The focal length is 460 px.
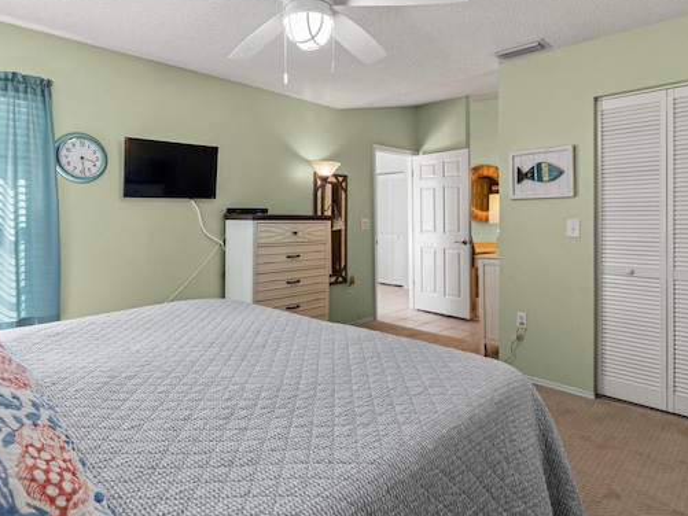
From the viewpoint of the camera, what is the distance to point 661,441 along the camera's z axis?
8.43 feet

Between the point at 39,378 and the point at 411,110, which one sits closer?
the point at 39,378

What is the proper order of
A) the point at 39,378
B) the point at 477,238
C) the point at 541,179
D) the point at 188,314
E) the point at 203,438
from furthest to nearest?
1. the point at 477,238
2. the point at 541,179
3. the point at 188,314
4. the point at 39,378
5. the point at 203,438

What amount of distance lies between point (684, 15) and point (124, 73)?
357 cm

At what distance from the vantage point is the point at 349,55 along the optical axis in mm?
3319

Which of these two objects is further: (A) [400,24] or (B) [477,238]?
(B) [477,238]

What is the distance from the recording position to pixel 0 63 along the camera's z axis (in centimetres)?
273

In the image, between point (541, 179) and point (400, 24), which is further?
point (541, 179)

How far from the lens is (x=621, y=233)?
3041 millimetres

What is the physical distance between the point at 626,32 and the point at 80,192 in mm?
3672

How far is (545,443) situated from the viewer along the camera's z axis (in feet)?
4.82

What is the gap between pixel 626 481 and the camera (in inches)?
85.9

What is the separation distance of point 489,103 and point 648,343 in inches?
133

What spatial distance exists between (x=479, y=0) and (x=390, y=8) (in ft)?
1.57

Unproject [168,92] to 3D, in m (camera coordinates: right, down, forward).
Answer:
(-1.36, -1.28, 3.51)

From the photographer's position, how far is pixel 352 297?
16.8 ft

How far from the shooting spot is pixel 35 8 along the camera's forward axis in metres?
2.54

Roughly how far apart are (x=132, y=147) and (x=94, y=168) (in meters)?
0.31

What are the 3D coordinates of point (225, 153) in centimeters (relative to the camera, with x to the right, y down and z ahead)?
(-101, -90, 392)

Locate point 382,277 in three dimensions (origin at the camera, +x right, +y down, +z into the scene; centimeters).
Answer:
(68, 35, 832)

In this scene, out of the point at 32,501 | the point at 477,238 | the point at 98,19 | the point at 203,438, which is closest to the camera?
the point at 32,501

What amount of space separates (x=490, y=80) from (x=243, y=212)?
2515 millimetres

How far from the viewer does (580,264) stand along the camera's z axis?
3.19 m
